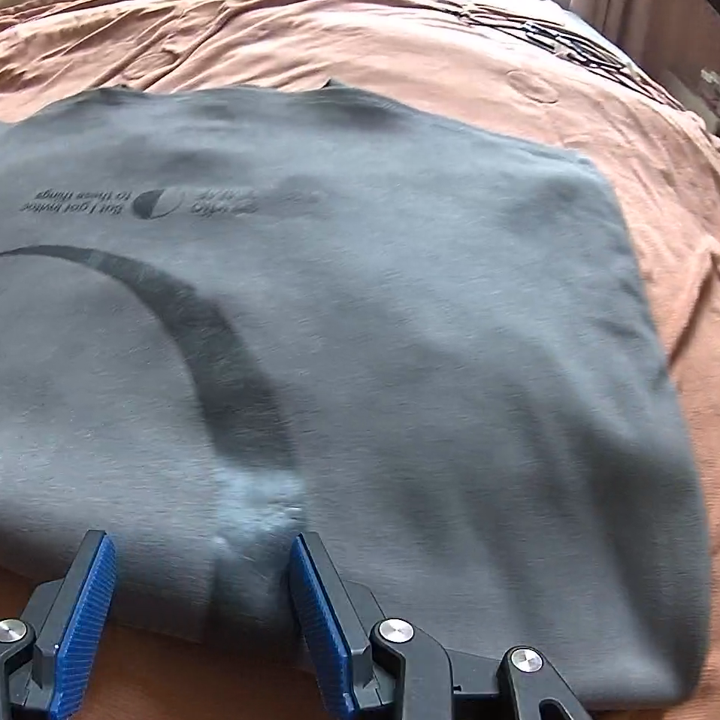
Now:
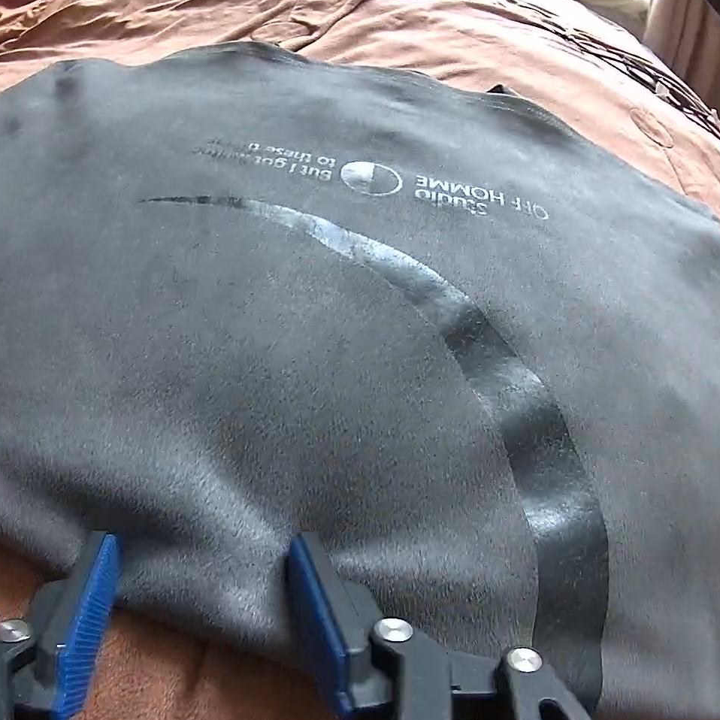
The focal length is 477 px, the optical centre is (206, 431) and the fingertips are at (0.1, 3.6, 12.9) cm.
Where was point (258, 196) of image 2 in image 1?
[58, 239]
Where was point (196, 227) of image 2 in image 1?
[7, 275]
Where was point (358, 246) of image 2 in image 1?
[121, 267]
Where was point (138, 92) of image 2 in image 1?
[1, 155]
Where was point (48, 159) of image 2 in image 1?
out of view
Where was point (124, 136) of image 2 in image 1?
out of view
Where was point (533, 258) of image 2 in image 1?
[289, 243]
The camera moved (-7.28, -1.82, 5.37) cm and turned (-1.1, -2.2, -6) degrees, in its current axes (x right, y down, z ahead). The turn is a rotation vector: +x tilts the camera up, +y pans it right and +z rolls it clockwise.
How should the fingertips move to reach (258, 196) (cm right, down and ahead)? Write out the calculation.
In image 1: (58, 239)
Lens distortion: too large to triangulate
Estimated depth: about 17.7 cm
Right of the camera: about 2.1 cm
Down from the camera: about -9.6 cm
From the fingertips = (right, down, depth) - fingertips = (2.1, -9.6, 17.7) - (0.1, 3.6, 12.9) = (2.0, -13.2, 4.8) cm
Between the fingers? no
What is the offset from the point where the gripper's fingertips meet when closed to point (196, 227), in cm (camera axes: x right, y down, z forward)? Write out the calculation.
In image 1: (7, 275)
Lens distortion: too large to triangulate
Estimated depth: about 17.4 cm
Right of the camera: about -0.4 cm
Down from the camera: about -8.0 cm
From the fingertips = (right, down, depth) - fingertips = (-0.4, -8.0, 17.4) - (0.1, 3.6, 12.9) = (-0.5, -11.6, 4.5) cm
Between the fingers? no
